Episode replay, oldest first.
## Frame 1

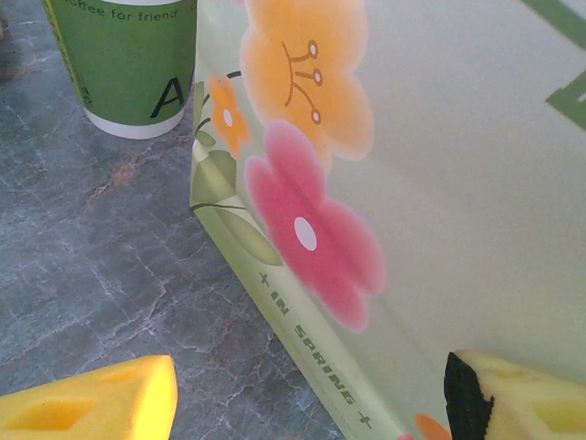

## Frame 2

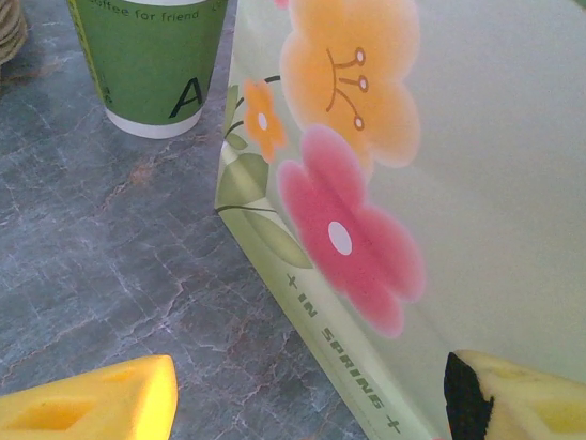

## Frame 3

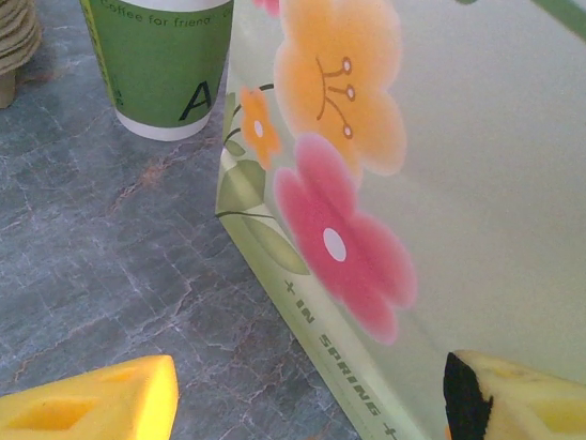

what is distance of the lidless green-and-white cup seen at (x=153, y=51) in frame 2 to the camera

20.0cm

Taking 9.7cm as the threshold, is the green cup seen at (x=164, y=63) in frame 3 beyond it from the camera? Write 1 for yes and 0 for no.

1

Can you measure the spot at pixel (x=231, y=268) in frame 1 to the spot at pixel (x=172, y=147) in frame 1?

9.0cm

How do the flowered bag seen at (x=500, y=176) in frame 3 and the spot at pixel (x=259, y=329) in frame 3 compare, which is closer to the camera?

The flowered bag seen at (x=500, y=176) in frame 3

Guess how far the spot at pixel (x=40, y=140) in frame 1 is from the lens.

24.0cm

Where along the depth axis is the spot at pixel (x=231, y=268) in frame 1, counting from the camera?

22.3cm

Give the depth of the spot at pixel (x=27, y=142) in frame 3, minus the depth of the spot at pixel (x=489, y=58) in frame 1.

17.3cm

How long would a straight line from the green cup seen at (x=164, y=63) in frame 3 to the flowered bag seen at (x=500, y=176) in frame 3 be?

17.8cm

